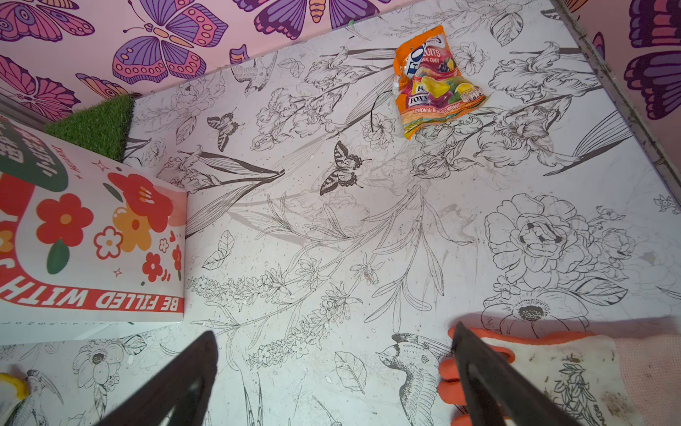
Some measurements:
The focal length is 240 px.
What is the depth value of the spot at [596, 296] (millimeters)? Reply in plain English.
Relative to the camera, the spot at [596, 296] sits at a depth of 248 millimeters.
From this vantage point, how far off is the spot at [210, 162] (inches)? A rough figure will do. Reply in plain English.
The range from the camera to the spot at [210, 162] is 18 inches.
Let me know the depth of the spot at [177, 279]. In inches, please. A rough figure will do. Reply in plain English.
The depth of the spot at [177, 279] is 14 inches.
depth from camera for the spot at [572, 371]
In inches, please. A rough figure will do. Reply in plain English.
From the lens, the spot at [572, 371] is about 9 inches away.
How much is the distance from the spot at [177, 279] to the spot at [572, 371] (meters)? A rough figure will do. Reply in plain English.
The actual distance between the spot at [177, 279] and the spot at [572, 371] is close to 0.48 meters.
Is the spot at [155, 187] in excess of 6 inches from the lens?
Yep
